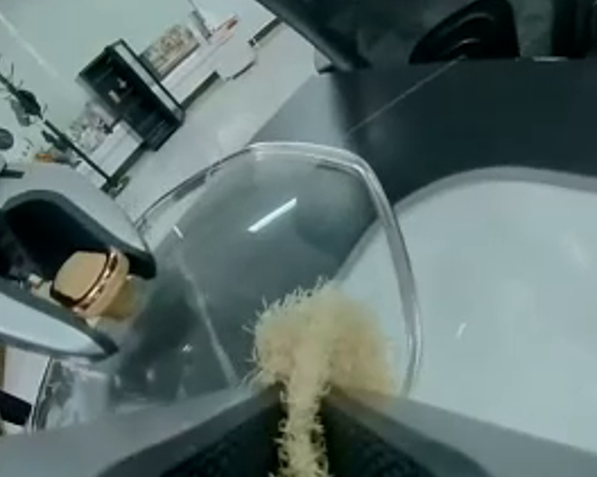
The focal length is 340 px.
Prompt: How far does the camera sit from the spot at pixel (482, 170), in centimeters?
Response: I'd say 15.8 centimeters.

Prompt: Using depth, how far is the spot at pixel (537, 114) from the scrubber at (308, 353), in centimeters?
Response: About 17.1 centimeters.

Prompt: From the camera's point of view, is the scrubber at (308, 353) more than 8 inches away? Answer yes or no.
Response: No.

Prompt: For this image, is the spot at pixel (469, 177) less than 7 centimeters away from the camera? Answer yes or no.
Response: No.

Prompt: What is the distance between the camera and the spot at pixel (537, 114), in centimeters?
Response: Its depth is about 15.5 centimeters.

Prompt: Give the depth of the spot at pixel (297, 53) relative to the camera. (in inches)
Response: Depth: 112.7 inches.

